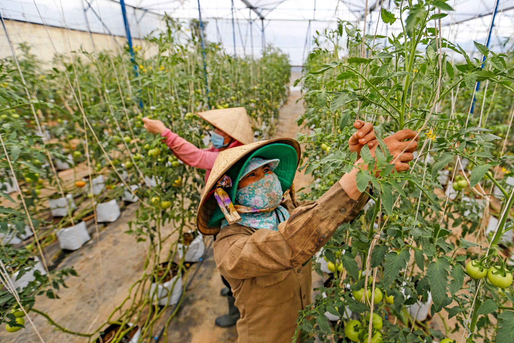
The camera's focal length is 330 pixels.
With the khaki sleeve located at <286, 240> set to zero depth, the woman wearing conical hat located at <205, 158> sits at 87 cm.
The second conical straw hat located at <231, 123> is more remote from the camera than the spot at pixel <264, 283> by 58 cm.
From the conical straw hat located at <233, 167> to the khaki sleeve located at <286, 240> it is 38 cm.
Looking through the camera, the spot at pixel <253, 206> is about 134 cm away.
